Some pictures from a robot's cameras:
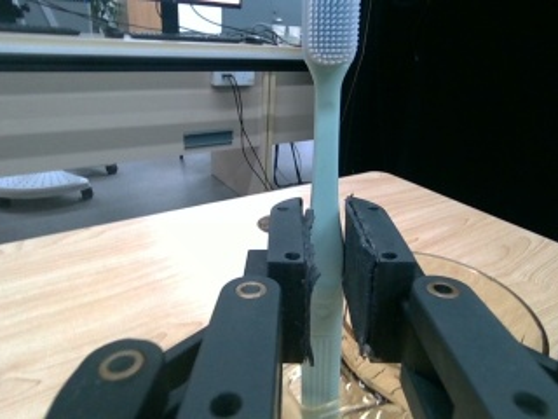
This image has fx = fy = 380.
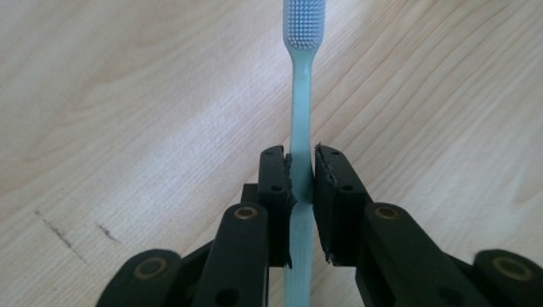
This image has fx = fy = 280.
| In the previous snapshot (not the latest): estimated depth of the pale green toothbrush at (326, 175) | 95 mm |
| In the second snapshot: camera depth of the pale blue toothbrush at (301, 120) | 94 mm |
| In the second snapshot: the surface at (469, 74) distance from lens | 169 mm |
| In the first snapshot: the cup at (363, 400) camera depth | 112 mm |
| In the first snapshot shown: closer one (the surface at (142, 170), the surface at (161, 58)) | the surface at (161, 58) |
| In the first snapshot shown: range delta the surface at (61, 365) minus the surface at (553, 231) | -767 mm |
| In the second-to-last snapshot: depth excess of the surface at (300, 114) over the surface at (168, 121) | 265 mm |
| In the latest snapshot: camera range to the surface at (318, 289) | 166 mm |
